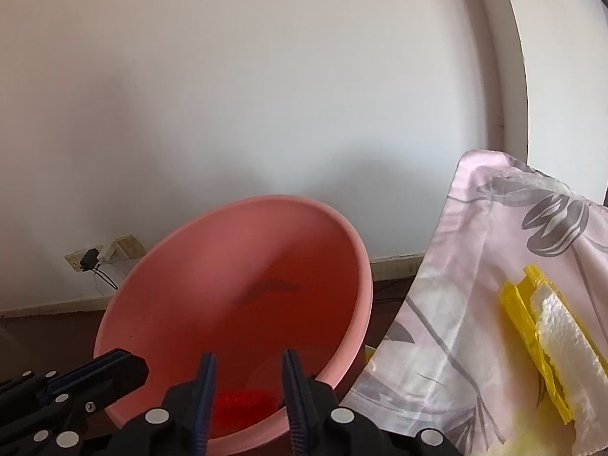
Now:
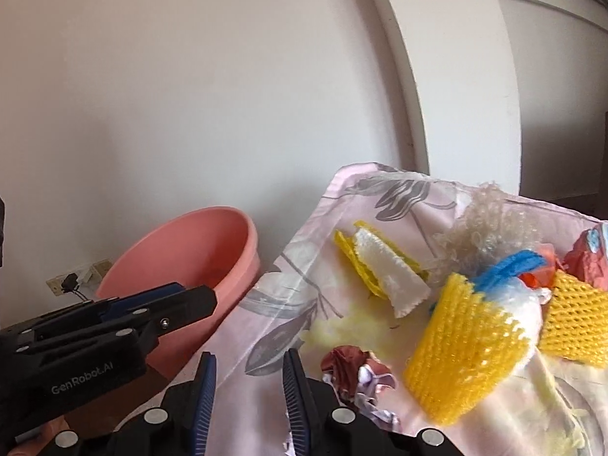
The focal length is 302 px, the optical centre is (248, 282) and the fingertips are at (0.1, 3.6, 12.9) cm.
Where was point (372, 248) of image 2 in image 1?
[564, 332]
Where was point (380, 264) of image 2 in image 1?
[574, 366]
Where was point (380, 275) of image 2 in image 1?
[571, 385]
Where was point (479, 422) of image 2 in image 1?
out of view
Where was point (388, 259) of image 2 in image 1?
[585, 361]
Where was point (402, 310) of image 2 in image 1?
[588, 450]
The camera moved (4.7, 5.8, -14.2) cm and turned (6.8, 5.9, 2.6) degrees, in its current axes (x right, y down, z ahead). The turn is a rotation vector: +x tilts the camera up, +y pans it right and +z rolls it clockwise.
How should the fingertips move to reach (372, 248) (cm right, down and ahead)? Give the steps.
Same point in image 1: (564, 332)
Lens distortion: too large to triangulate
Estimated depth: about 24.1 cm
Right of the camera: about 10.6 cm
Down from the camera: about -2.9 cm
Offset = (right, down, depth) - fingertips = (10.6, -2.9, 24.1) - (0.1, 3.6, 12.9) = (10.5, -6.5, 11.2) cm
Would closing now pinch that exact spot? no
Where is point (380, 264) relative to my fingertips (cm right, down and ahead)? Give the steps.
Same point in image 1: (574, 366)
Lens distortion: too large to triangulate
Estimated depth: about 22.8 cm
Right of the camera: about 10.7 cm
Down from the camera: about -1.4 cm
Offset = (right, down, depth) - fingertips = (10.7, -1.4, 22.8) - (0.1, 3.6, 12.9) = (10.6, -5.0, 9.9) cm
Would closing now pinch that exact spot? no
